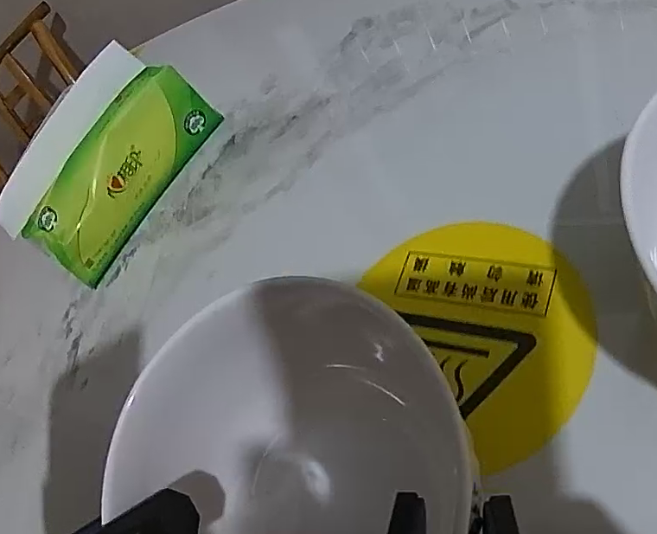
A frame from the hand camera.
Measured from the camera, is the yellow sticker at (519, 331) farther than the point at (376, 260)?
no
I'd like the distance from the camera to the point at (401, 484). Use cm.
15.0 cm.
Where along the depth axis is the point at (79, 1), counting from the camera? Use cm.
Roughly 110.4 cm from the viewpoint.
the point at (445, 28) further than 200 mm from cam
yes
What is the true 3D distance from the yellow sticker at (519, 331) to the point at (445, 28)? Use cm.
About 19.5 cm apart.
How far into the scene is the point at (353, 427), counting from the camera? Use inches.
It's 6.5 in away.
